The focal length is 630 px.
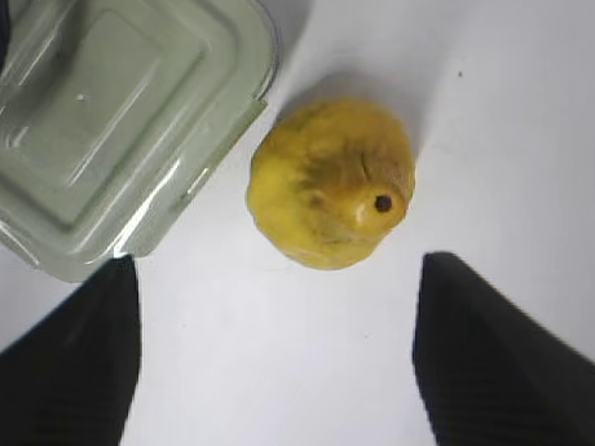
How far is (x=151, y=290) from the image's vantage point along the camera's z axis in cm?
34.3

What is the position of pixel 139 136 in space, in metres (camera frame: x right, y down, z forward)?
(-0.064, -0.035, 0.252)

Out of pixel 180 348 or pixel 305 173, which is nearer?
pixel 305 173

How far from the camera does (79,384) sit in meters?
0.089

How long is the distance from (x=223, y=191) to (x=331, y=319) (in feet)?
0.288

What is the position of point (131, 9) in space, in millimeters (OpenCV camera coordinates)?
(-64, -82, 237)

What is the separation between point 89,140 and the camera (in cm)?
25.2

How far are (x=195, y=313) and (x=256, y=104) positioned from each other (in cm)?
14.0

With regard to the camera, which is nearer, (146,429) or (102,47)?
(102,47)

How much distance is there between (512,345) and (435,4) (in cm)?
24.0

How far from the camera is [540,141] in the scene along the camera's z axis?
30.6 centimetres

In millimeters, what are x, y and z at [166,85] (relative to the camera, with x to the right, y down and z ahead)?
(-52, -55, 248)

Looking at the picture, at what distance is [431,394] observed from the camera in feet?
0.377

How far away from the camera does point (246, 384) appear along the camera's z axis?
0.352m

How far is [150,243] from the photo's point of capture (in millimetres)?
270

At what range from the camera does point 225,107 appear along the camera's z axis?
251 mm

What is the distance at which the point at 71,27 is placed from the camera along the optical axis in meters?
0.239

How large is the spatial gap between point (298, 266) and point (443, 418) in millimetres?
224

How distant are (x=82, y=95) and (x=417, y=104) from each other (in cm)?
15.5

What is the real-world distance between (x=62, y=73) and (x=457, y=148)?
18.4 centimetres
